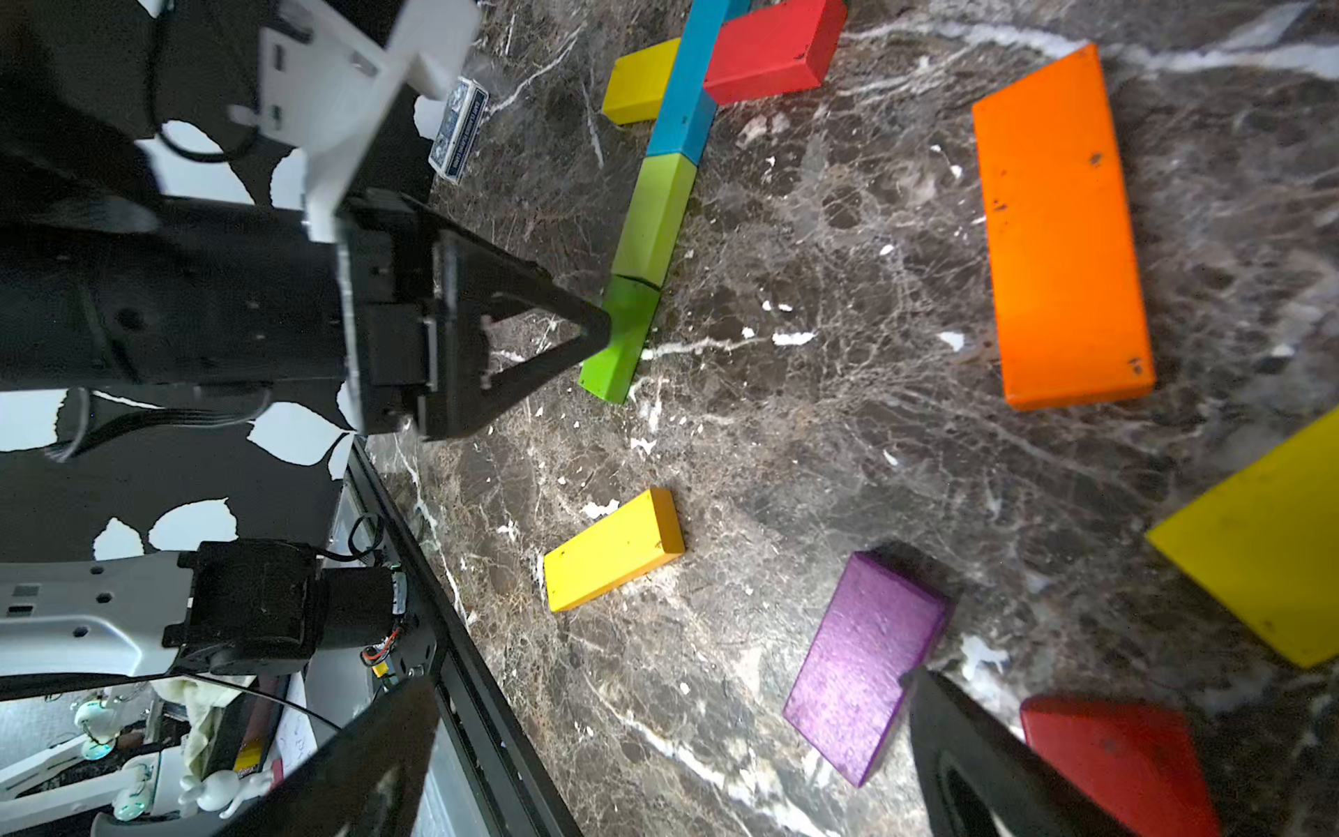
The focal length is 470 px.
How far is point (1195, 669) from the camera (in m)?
0.11
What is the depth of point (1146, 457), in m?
0.12
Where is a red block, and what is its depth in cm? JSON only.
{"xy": [778, 44], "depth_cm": 20.1}
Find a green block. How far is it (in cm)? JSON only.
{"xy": [667, 176], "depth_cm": 24.0}
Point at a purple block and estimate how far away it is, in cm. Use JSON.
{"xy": [886, 617], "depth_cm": 14.0}
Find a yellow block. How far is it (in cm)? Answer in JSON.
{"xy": [634, 542], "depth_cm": 21.7}
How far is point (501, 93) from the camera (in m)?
0.45
